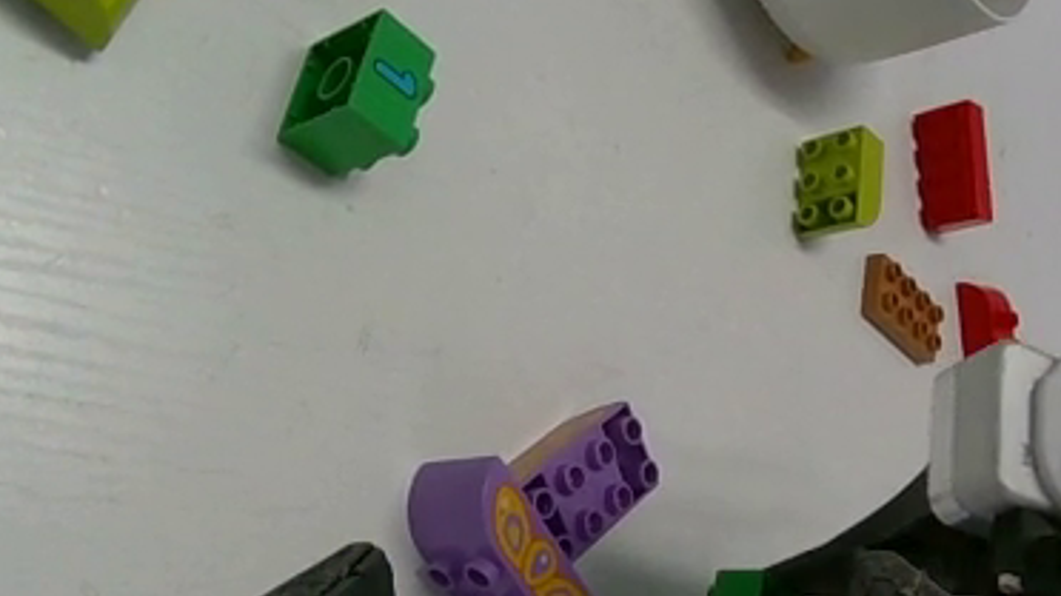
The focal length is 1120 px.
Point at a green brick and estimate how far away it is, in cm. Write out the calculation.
Location: (839, 163)
Endpoints: (797, 182), (879, 182)
Apparent span = 879 − 797 = 82 px
Real span ≈ 3.6 cm
Depth = focal length × real span / apparent span = 1120 × 3.6 / 82 = 49.2 cm
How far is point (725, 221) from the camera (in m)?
0.46
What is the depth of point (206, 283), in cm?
27.5
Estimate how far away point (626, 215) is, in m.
0.41
